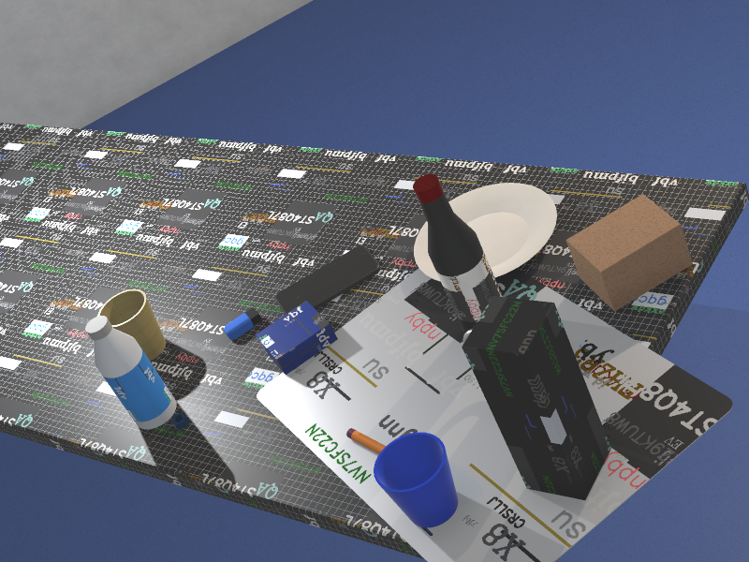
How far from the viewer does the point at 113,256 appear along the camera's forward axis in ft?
6.943

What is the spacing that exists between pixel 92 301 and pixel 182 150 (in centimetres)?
35.4

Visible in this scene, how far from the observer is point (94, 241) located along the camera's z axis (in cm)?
217.0

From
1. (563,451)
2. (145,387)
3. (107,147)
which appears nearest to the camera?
(563,451)

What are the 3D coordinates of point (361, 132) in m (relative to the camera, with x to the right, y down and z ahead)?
(-0.032, -0.375, 3.490)

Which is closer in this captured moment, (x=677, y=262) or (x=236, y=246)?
(x=677, y=262)

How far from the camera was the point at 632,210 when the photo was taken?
1645 mm

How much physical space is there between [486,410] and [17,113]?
273.9 cm

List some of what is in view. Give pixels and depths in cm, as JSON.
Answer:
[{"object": "bottle", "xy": [130, 375], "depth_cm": 171.9}, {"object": "plug", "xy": [242, 324], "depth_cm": 184.2}]

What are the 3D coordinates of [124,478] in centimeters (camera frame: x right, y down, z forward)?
(-51.3, 40.5, 284.1)

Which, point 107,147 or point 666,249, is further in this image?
point 107,147

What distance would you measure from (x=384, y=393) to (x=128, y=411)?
0.344m

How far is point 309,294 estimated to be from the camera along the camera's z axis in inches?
72.83

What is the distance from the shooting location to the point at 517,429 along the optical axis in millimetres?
1395

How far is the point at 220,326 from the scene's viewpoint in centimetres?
188.4

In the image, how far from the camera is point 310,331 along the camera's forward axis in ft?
5.758

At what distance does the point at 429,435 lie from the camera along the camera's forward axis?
1.473 meters

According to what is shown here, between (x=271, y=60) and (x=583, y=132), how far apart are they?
3.793ft
